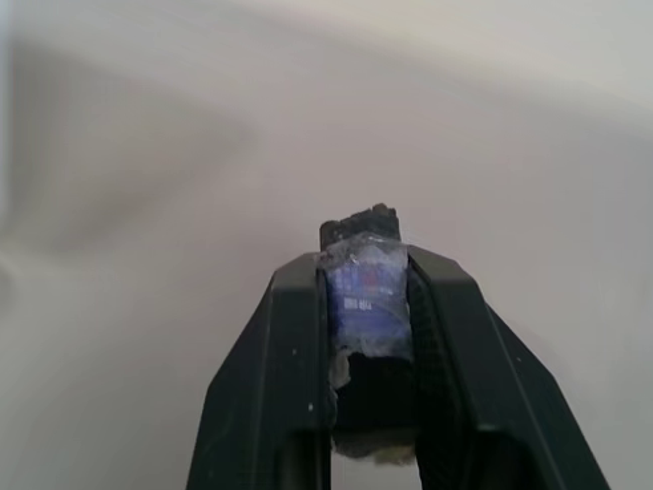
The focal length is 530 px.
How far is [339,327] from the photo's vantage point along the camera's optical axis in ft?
0.257

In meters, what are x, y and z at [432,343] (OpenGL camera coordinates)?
(0.014, -0.013, -0.070)

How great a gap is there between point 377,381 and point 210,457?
2.6 centimetres

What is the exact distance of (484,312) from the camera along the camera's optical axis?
72 millimetres

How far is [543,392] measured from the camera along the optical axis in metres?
0.064

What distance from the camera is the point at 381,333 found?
0.078 meters

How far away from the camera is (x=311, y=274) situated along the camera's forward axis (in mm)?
81

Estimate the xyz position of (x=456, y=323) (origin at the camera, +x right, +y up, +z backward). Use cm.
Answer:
(1.7, -1.0, -7.0)

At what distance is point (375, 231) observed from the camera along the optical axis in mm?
92

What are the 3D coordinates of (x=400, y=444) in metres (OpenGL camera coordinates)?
(0.010, -0.028, -0.074)

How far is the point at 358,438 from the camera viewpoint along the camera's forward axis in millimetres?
73

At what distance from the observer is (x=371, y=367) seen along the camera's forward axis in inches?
2.98

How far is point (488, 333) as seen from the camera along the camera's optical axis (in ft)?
0.225
